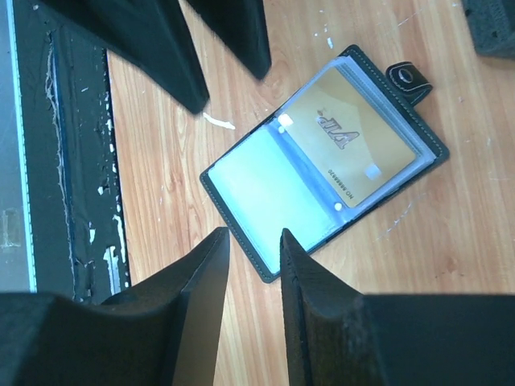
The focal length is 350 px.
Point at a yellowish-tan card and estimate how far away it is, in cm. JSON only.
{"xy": [355, 148], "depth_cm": 23.2}
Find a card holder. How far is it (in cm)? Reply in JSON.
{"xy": [277, 189], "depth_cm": 25.1}
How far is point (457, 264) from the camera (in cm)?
22.0
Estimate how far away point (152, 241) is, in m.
0.31
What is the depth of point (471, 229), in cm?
21.8
